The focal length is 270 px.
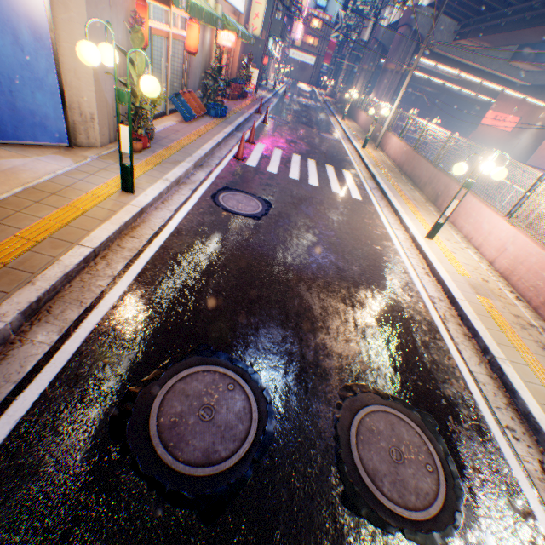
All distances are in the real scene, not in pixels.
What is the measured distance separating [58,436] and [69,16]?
21.8 ft

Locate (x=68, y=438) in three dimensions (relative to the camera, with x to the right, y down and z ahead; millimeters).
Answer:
(-1703, 1383, 2275)

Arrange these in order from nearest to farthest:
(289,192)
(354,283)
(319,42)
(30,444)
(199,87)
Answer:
(30,444), (354,283), (289,192), (199,87), (319,42)

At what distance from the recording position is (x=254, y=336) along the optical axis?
11.8 feet

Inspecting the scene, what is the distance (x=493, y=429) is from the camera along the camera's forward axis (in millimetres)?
3496

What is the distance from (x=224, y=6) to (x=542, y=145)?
32.9m

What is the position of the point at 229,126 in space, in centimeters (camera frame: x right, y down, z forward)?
(-179, -608, 1135)

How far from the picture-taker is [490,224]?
7484 mm

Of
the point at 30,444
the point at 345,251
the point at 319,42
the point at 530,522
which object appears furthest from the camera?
the point at 319,42

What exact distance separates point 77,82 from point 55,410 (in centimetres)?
611

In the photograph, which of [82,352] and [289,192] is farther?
[289,192]

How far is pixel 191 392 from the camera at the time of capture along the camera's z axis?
283 centimetres

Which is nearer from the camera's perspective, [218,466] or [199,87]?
[218,466]

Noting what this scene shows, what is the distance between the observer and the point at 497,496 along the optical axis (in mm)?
2857

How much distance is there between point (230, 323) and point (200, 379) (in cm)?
88

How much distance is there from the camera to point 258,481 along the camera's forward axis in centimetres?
240

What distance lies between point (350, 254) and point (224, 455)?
15.4 ft

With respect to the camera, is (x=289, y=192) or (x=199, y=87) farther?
(x=199, y=87)

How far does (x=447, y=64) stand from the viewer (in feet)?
84.9

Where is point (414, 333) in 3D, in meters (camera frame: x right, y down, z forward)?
(2.37, 1.02, 4.55)

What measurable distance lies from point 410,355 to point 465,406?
0.87 metres

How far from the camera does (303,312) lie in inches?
166

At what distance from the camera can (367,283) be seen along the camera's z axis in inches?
211
